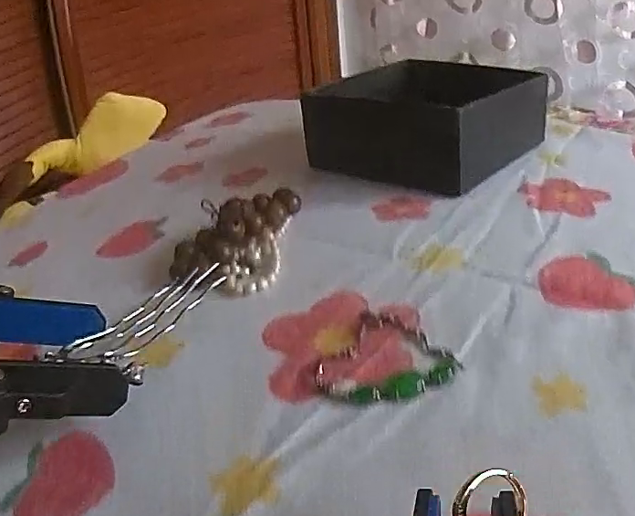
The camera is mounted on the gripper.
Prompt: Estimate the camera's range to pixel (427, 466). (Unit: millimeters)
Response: 163mm

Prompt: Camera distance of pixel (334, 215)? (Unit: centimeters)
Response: 33.4cm

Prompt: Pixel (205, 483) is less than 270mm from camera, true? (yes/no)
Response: yes

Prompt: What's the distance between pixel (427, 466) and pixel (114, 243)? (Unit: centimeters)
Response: 27.5cm

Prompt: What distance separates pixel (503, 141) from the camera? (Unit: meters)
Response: 0.349m

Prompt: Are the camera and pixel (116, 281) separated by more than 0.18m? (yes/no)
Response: yes

